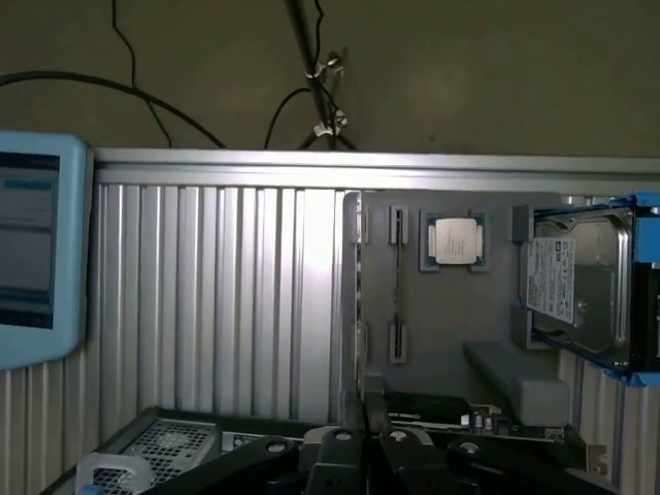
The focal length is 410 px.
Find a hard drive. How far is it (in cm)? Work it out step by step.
Pixel: (592, 265)
Edge pixels: (591, 206), (591, 361)
Apparent size = 361 − 206 = 155 px
Actual size ≈ 10.5 cm
Distance from the camera = focal length × actual size / apparent size = 410 × 10.5 / 155 = 27.8 cm
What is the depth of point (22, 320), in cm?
38.5
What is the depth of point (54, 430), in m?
0.420
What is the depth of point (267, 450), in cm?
9.8
